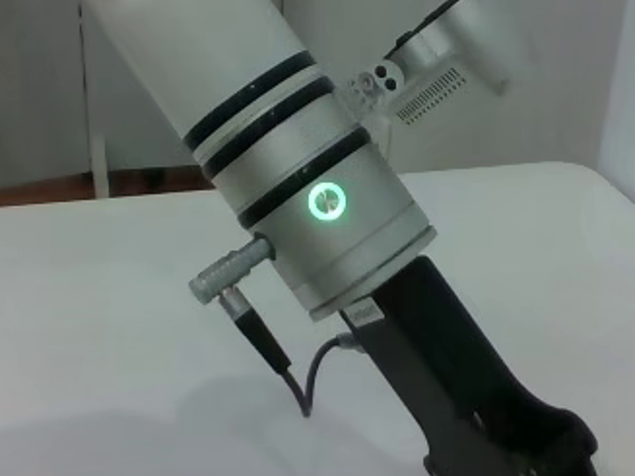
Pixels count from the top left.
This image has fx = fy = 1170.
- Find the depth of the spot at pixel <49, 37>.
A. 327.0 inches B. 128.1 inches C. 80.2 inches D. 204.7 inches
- C. 80.2 inches
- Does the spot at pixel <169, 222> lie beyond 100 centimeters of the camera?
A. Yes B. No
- B. No
